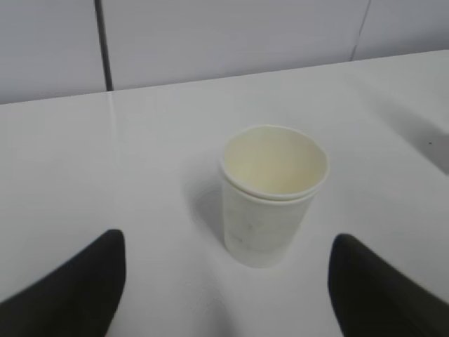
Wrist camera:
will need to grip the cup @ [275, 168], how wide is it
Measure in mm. 63 millimeters wide.
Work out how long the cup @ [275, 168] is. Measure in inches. Around 3.9 inches long.
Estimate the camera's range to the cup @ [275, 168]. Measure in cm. Roughly 25.4 centimeters.
